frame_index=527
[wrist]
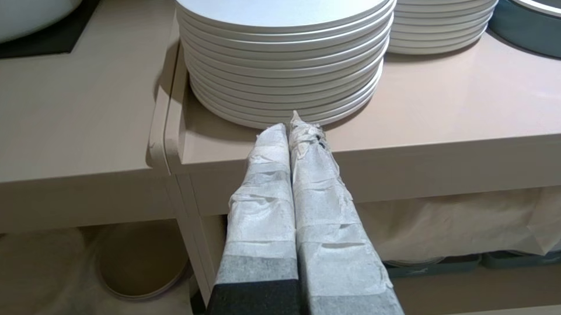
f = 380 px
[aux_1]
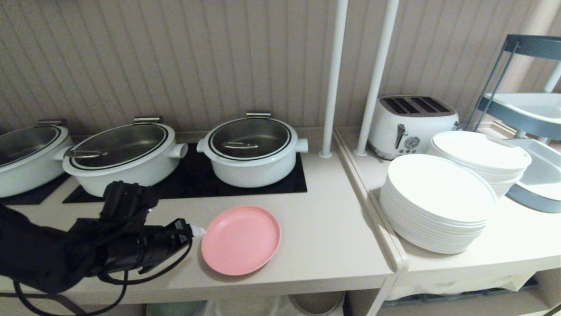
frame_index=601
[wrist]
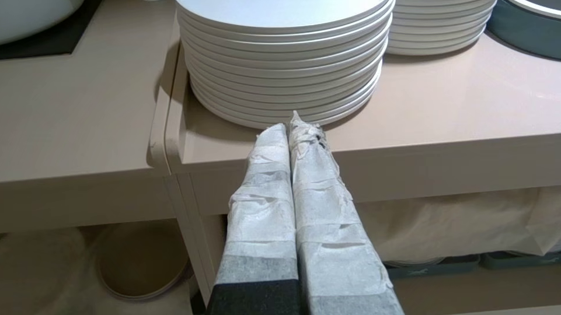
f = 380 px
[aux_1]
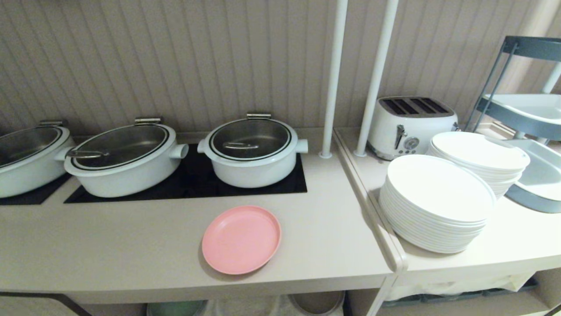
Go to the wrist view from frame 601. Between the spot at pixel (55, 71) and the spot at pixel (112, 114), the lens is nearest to the spot at pixel (112, 114).
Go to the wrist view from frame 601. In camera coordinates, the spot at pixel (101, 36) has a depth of 58.4cm.
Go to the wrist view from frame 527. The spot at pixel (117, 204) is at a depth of 41.0cm.
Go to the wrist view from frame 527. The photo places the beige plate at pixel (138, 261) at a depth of 74.4cm.
